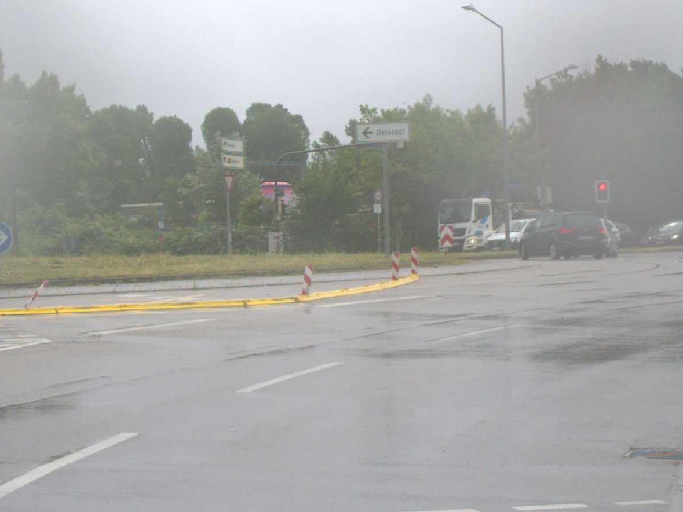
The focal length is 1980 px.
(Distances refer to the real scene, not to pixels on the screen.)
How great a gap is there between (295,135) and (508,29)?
213 inches

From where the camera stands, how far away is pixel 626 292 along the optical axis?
31729 millimetres

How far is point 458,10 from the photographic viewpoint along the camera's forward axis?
4518 centimetres

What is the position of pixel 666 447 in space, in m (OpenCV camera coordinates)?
(2.10, 1.23, 12.94)

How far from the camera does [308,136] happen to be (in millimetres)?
45659

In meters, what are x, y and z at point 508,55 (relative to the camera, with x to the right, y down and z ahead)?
(3.79, -4.53, 45.30)

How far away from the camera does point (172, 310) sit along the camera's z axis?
28.0m

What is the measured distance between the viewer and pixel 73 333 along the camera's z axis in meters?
23.0

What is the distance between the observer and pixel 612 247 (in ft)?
219

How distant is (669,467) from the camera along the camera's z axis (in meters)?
12.1

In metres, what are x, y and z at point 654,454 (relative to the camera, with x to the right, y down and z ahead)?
(1.97, 1.24, 12.61)

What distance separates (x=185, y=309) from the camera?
2800cm

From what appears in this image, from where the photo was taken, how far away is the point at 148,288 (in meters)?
33.1
